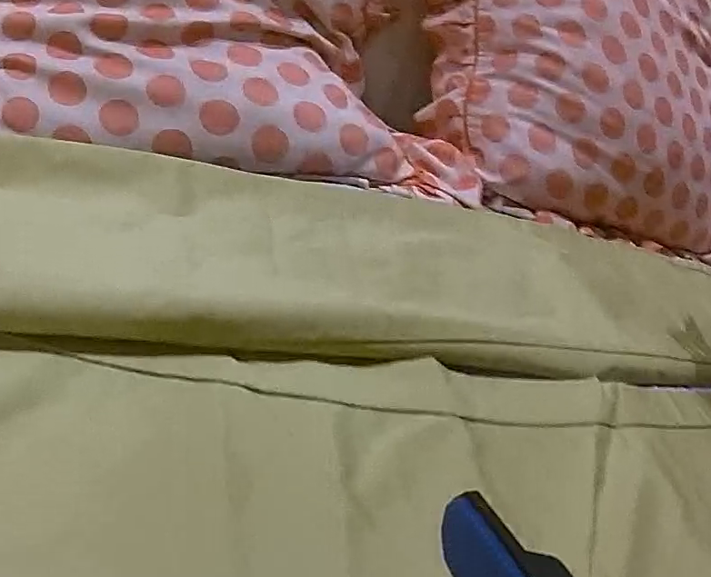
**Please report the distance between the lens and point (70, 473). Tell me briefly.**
Approximately 165 mm.

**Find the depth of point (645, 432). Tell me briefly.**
I'd say 270 mm.

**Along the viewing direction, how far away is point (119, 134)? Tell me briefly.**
Estimated at 368 mm.

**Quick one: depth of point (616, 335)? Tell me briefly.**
Approximately 338 mm.

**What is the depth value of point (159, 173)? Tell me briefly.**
Point (159, 173) sits about 362 mm away.

